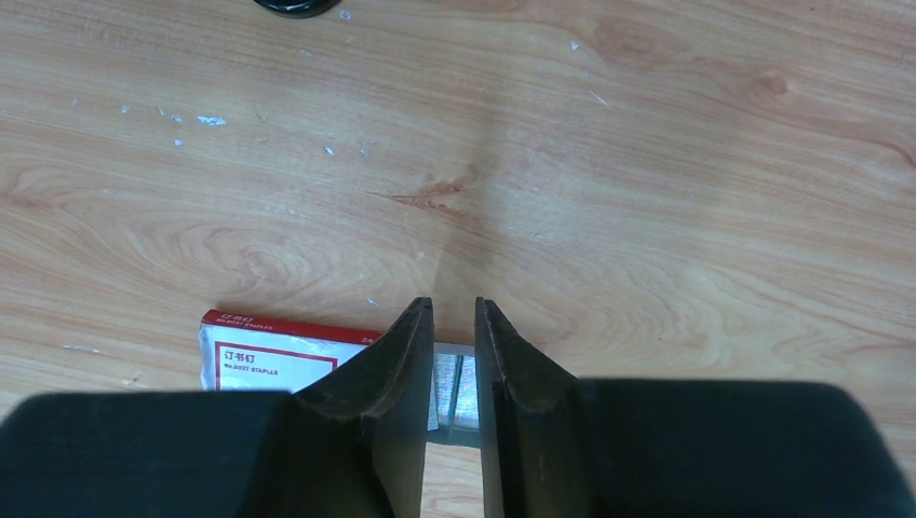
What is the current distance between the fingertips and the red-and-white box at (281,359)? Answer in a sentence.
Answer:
The distance from the fingertips to the red-and-white box at (281,359) is 58 millimeters.
